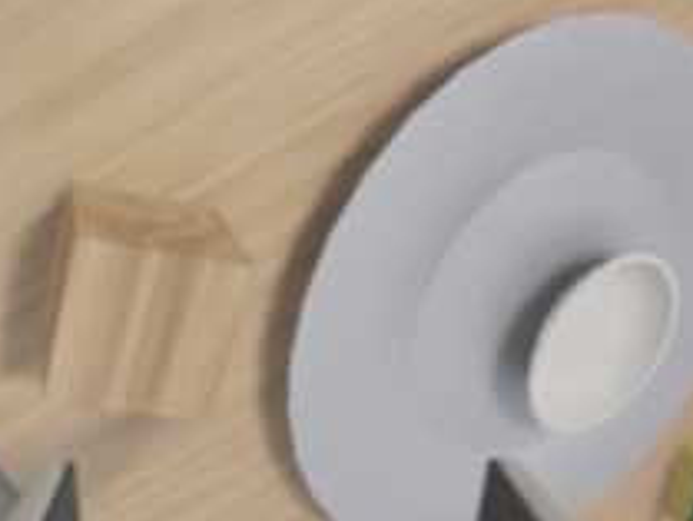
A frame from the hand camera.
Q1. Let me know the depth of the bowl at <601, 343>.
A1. About 27.0 centimeters.

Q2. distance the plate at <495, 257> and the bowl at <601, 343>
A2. About 7.6 centimeters.

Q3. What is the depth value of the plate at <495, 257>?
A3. About 23.2 centimeters.

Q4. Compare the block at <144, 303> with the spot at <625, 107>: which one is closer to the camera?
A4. The block at <144, 303>.

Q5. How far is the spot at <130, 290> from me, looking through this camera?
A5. About 14.2 centimeters.

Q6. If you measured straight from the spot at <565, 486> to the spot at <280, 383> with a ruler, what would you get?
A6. About 16.0 centimeters.

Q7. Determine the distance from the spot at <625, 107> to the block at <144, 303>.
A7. About 17.5 centimeters.

